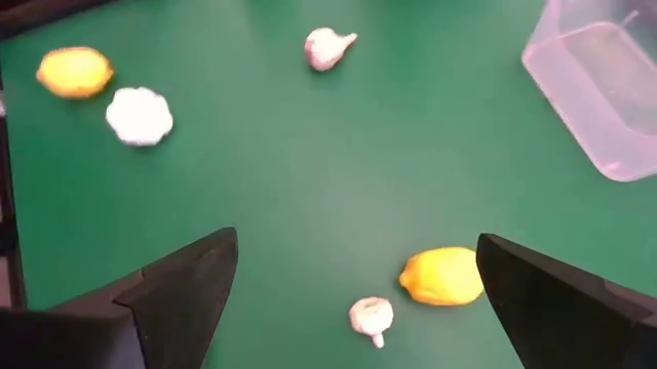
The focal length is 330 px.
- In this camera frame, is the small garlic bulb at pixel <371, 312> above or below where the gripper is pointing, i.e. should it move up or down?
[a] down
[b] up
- [a] down
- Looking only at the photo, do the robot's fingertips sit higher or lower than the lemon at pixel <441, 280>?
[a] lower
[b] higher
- [b] higher
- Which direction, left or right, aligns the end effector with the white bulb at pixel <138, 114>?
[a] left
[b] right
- [a] left
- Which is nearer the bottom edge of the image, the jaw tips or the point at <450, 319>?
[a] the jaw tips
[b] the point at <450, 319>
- [b] the point at <450, 319>
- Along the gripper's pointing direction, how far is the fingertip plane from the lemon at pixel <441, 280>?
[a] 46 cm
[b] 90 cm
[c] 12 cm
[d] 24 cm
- [c] 12 cm
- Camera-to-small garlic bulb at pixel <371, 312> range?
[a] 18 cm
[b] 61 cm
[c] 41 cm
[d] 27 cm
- [d] 27 cm
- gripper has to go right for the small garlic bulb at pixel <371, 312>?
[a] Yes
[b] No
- [a] Yes
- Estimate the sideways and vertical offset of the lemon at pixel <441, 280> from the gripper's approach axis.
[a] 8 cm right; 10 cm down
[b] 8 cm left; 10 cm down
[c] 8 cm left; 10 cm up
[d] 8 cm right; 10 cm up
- [a] 8 cm right; 10 cm down
